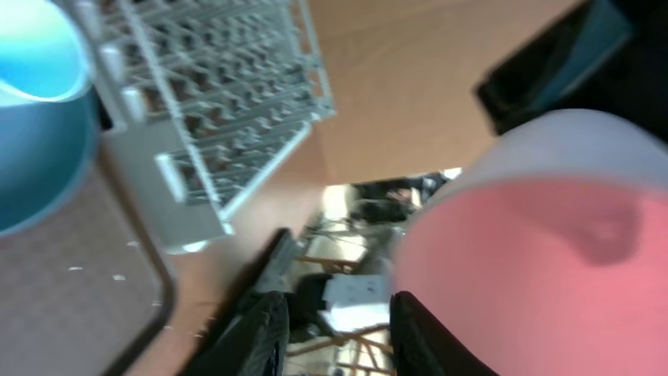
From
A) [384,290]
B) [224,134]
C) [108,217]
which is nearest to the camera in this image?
[108,217]

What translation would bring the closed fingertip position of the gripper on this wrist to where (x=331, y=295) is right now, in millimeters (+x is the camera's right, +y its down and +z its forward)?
(-6, 109, 359)

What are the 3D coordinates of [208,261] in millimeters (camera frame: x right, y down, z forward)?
(-186, 106, 490)

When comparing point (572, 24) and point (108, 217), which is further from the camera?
point (108, 217)

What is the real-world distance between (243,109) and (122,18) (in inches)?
11.69

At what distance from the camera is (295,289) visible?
0.483 metres

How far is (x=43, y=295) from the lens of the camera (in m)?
0.289

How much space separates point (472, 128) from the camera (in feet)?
2.807

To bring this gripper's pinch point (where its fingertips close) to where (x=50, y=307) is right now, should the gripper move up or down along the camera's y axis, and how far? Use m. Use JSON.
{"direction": "down", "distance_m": 0.070}

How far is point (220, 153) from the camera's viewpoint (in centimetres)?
51.4

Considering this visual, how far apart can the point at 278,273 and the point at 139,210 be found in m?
0.310

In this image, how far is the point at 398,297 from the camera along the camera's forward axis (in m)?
0.091

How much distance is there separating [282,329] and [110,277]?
0.333 meters

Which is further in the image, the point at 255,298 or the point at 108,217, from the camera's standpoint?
the point at 255,298

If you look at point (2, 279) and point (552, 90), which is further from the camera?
point (2, 279)

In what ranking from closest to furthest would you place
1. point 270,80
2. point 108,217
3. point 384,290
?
1. point 108,217
2. point 384,290
3. point 270,80

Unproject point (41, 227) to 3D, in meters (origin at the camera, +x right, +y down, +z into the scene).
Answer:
(-0.260, 0.034, 0.295)

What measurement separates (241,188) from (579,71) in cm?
47.8

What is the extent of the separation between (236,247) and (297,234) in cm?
23.5

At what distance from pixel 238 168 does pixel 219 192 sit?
2.37 inches

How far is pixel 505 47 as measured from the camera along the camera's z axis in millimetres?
756

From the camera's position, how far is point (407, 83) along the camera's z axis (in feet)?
2.771

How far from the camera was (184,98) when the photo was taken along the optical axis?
46.3 cm

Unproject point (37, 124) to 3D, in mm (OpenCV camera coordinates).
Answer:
(-256, -55, 286)

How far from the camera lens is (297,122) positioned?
70.8 cm

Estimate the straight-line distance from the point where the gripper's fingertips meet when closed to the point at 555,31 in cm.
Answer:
14.6

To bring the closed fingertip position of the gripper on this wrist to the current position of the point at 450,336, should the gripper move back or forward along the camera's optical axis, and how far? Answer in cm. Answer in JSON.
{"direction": "back", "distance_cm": 2.6}
